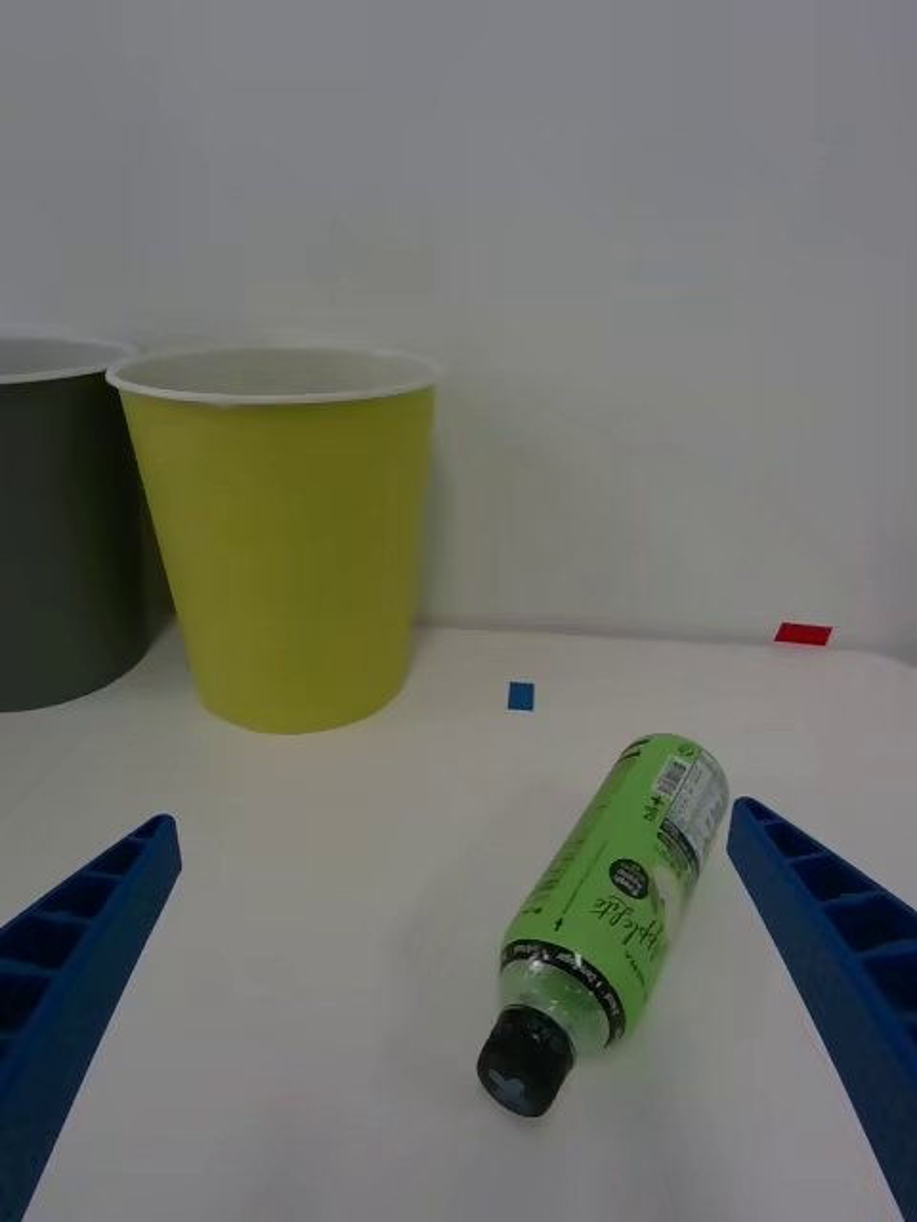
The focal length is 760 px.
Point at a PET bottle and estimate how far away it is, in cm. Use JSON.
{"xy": [621, 900], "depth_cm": 31.1}
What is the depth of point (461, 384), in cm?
55.9
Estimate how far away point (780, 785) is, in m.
0.47
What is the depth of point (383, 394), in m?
0.41
